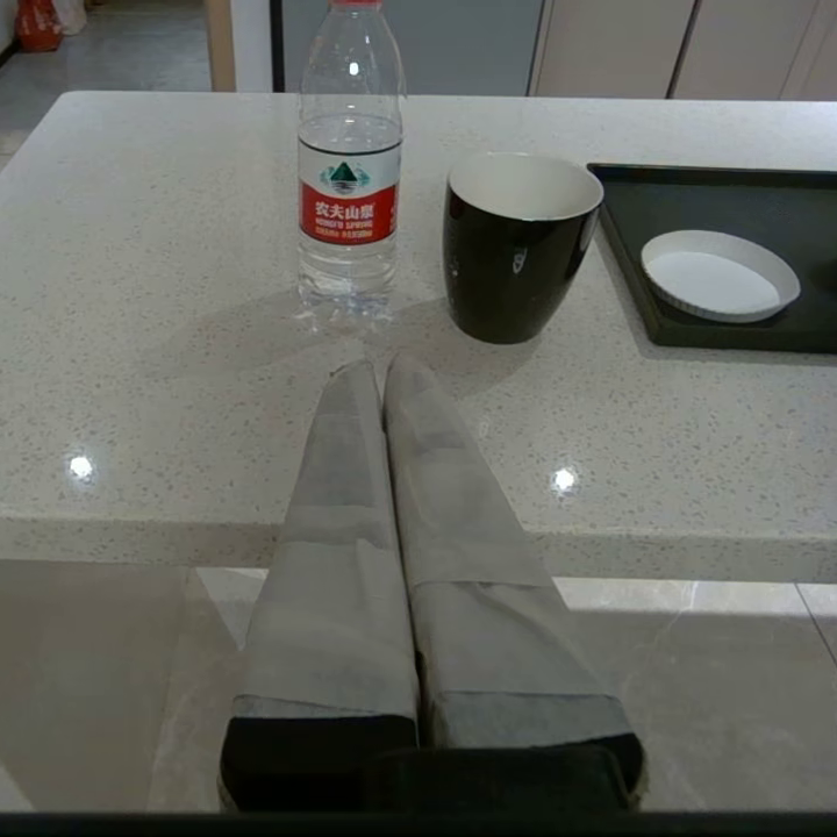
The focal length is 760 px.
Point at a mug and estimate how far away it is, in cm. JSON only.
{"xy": [523, 199], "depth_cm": 48.2}
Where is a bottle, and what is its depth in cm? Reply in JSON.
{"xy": [352, 88], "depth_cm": 41.5}
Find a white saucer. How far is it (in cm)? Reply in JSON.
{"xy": [720, 277], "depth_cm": 53.7}
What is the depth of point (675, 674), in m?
1.186
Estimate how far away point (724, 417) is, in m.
0.444
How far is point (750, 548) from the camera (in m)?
0.383
